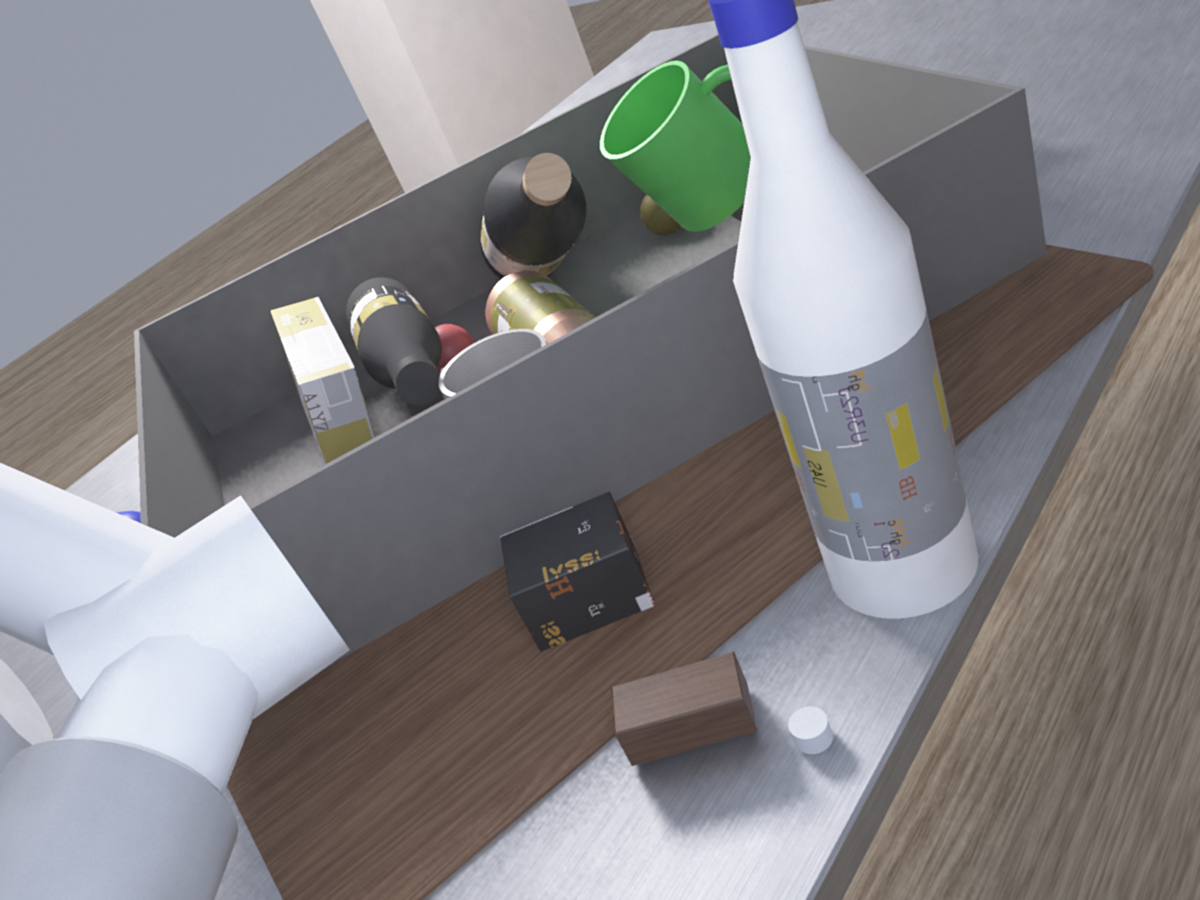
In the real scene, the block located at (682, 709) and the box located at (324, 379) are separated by 38.3 centimeters, point to point.
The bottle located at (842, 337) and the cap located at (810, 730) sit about 17.8 centimeters from each other.
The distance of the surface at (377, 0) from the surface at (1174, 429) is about 193.3 centimeters.
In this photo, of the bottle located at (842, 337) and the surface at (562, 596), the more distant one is the surface at (562, 596).
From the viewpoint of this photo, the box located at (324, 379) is 74.8 centimeters away.
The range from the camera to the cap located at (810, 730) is 48.0 centimeters.
